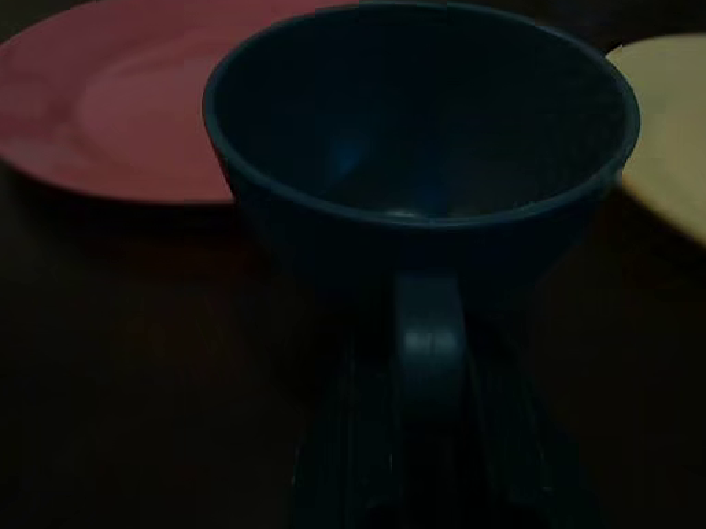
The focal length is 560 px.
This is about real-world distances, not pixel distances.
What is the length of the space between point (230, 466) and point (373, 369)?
0.07 metres

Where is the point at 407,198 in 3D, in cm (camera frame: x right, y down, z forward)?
(1.8, -2.1, 17.2)

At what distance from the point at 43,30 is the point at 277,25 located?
19.5cm

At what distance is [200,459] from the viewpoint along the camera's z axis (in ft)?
0.44

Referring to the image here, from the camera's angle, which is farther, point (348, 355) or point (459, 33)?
point (459, 33)

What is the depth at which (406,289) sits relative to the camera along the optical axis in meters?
0.09

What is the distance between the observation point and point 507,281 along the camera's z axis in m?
0.10

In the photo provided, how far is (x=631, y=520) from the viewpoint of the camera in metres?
0.12

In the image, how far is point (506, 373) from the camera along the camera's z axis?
0.263ft

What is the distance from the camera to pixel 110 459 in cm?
13.3

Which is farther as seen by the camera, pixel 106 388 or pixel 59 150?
pixel 59 150

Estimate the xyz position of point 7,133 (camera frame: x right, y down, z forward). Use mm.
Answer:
(-128, -49, 208)

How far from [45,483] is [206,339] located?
51 millimetres

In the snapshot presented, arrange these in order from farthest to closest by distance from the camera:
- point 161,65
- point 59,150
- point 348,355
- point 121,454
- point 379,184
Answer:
point 161,65
point 59,150
point 379,184
point 121,454
point 348,355

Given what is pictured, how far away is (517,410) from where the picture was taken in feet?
0.24

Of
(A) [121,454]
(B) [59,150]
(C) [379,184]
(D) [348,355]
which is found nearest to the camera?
(D) [348,355]

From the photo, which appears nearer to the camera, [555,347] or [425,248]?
[425,248]

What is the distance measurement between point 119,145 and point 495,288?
0.603 ft

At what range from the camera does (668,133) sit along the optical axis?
0.785 ft

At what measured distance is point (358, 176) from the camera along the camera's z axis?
16.8cm

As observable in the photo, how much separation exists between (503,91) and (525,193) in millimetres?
29

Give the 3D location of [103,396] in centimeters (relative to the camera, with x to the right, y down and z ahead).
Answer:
(-6.5, 3.4, 14.6)
